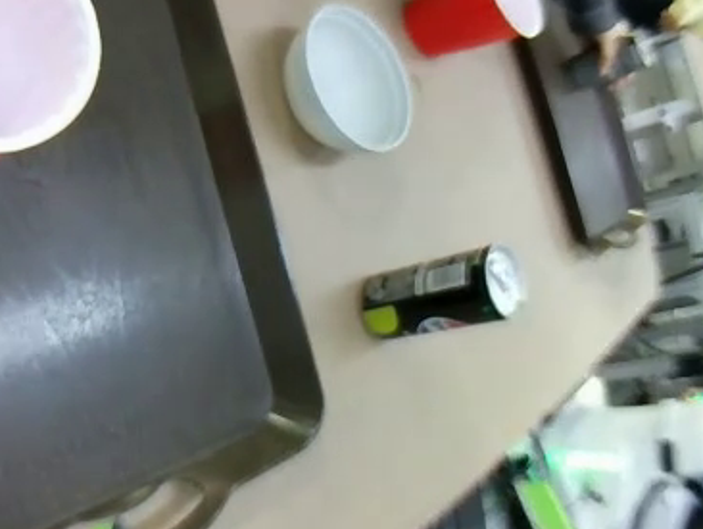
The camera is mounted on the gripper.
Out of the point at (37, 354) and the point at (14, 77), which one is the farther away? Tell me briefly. The point at (37, 354), by depth.
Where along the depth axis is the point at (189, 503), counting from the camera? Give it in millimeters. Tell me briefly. The depth is 388mm.
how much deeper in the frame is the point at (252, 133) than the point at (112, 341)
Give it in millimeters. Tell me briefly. That's about 109mm.
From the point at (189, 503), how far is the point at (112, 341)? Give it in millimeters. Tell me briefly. About 106mm, straight-line.
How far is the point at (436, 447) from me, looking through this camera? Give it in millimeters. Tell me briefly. About 594mm from the camera.
